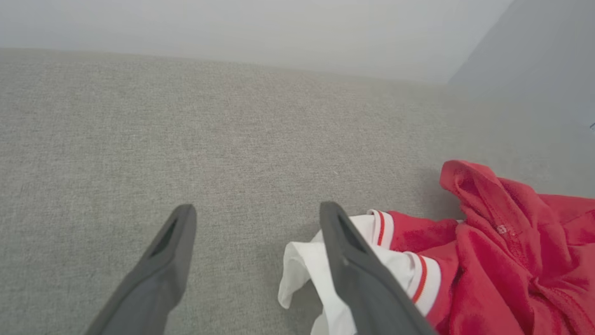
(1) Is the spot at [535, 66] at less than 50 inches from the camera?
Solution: Yes
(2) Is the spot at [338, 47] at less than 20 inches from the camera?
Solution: No
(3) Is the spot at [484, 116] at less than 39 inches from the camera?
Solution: Yes
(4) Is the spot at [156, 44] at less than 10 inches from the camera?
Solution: No
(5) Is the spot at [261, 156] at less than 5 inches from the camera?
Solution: No
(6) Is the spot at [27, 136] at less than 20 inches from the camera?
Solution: Yes
